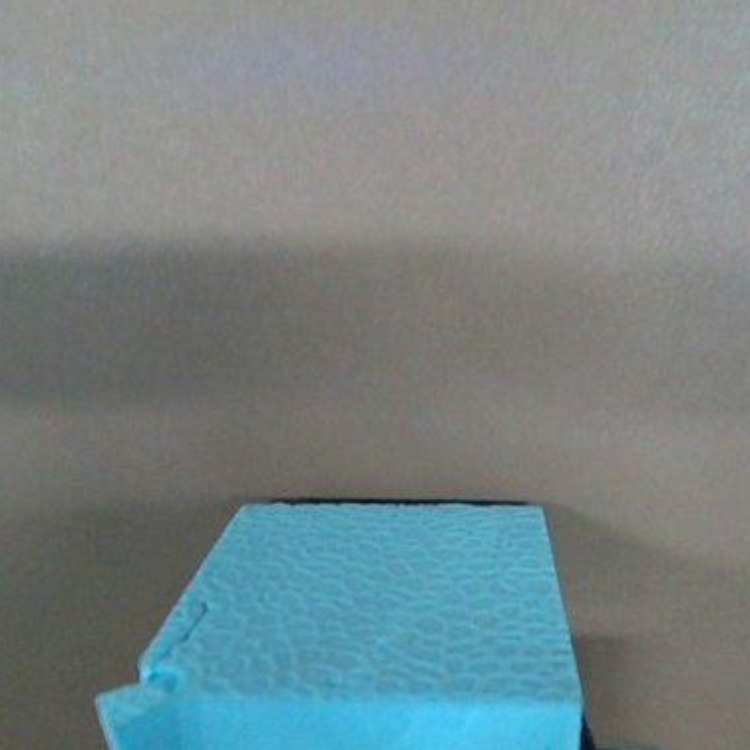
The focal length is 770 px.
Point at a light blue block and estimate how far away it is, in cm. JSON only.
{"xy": [351, 651], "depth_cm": 10.4}
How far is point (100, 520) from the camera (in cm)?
16.4
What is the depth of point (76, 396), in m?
0.158
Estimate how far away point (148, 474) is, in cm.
16.1
